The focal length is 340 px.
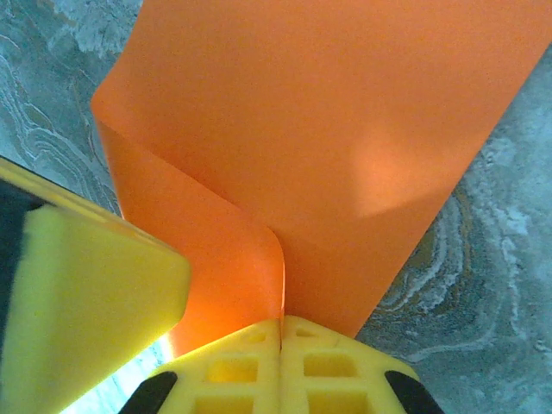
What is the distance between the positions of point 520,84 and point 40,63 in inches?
5.69

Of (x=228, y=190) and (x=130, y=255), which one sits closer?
(x=130, y=255)

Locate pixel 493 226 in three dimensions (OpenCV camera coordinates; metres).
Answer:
(0.047, 0.004, 0.073)

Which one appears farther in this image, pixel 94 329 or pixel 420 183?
pixel 420 183

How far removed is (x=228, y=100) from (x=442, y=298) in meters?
0.07

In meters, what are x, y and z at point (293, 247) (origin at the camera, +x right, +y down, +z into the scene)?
(0.004, 0.010, 0.089)

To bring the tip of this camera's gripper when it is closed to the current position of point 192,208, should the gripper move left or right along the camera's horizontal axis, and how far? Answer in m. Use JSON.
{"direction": "left", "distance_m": 0.025}

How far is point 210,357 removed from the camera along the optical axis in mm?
70

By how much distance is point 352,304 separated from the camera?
86mm

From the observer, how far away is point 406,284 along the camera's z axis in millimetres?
81

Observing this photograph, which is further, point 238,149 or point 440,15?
point 238,149

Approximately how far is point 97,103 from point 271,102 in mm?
61

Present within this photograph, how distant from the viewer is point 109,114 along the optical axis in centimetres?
10.6

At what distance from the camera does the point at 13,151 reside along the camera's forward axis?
0.425ft

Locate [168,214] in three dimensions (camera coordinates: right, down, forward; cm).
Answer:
(-3.2, 0.2, 10.1)

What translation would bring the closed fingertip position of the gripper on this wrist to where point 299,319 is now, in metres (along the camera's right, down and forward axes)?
(0.005, -0.006, -0.004)

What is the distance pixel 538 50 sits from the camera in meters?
0.07

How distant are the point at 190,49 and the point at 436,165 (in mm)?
72

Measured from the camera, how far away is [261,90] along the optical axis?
0.288 ft

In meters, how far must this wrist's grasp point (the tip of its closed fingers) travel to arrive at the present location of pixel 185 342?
0.03

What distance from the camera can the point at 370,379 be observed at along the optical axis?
61mm

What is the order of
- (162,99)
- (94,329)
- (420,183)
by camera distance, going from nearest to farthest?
(94,329), (420,183), (162,99)

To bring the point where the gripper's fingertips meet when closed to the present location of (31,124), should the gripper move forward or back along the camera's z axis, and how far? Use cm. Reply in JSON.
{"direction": "forward", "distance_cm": 3.0}

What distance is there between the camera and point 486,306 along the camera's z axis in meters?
0.07

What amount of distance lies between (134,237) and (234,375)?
3.7cm

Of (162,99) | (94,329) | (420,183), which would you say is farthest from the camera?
(162,99)

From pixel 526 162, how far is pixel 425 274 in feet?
0.10
